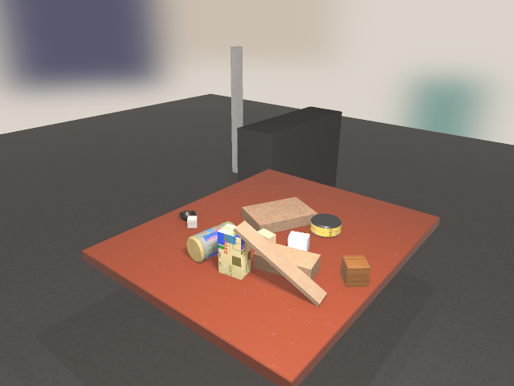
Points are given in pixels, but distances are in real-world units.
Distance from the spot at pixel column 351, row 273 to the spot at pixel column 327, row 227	21.9 cm
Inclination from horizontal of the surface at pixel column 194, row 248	89 degrees
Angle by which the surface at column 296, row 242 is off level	89 degrees
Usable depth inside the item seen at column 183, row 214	1.3 cm
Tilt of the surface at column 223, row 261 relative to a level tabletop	90 degrees
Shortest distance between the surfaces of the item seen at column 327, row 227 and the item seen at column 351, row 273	16.5 cm
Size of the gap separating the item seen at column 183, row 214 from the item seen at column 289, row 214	13.1 cm
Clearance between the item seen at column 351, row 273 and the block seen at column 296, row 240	10.9 cm
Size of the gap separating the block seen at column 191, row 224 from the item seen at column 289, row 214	13.4 cm
